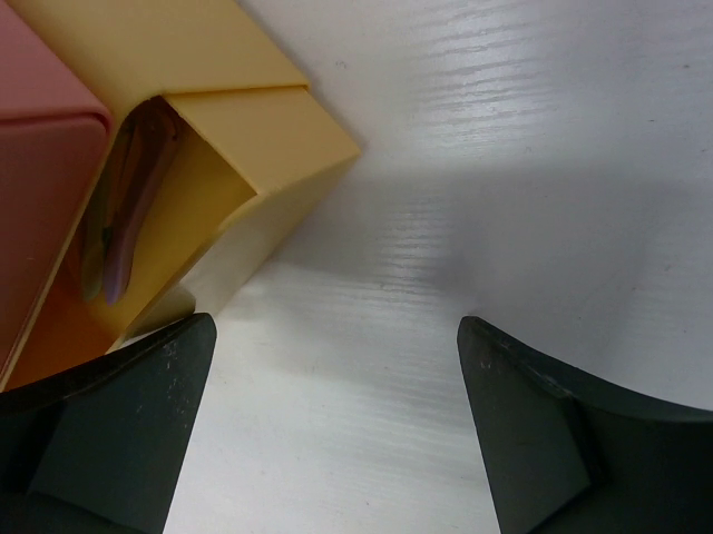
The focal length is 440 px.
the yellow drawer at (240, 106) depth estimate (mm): 102
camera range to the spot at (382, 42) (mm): 123
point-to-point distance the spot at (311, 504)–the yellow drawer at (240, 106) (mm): 203
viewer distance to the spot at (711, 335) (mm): 120
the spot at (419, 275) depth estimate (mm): 148
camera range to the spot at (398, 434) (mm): 182
